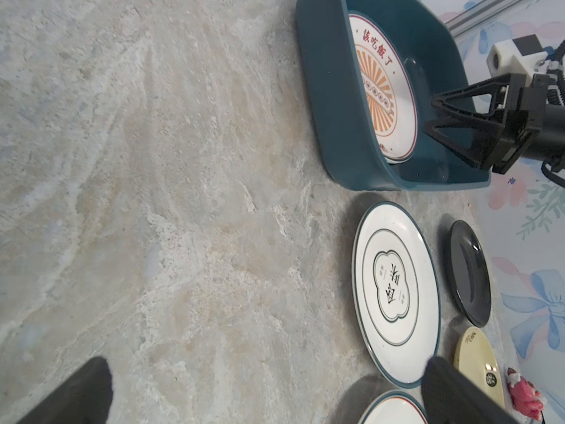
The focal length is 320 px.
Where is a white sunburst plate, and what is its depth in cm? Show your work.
Position in the image: (392, 104)
Opposite edges: (373, 22), (404, 160)
Apparent size = sqrt((404 - 373)**2 + (160 - 22)**2) = 141 px
True size ~ 17.1 cm
Depth = focal length * true size / apparent size = 320 * 17.1 / 141 = 38.8 cm
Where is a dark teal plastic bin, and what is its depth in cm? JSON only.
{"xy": [385, 3], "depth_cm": 42.1}
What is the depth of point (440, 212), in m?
0.51
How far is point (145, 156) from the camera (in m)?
0.21
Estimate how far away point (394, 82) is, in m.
0.44
